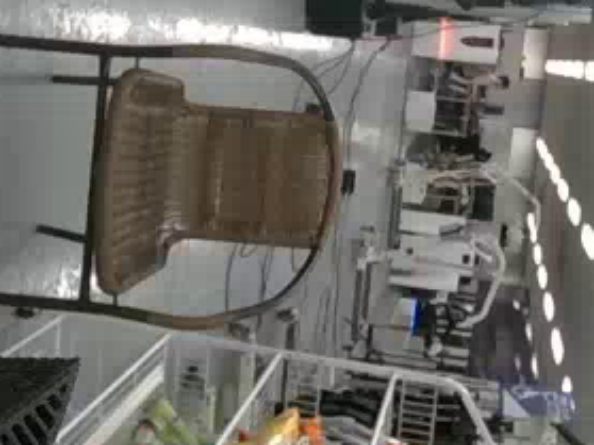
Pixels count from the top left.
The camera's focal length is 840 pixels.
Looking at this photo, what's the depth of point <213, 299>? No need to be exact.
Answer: Approx. 3.8m.
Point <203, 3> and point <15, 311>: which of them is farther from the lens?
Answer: Point <203, 3>.
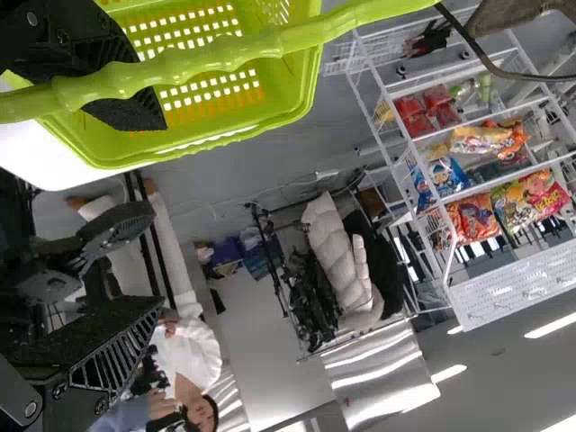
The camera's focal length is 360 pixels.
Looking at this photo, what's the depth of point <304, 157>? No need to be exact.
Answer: Approx. 3.0m.
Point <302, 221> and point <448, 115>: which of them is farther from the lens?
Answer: Point <302, 221>.
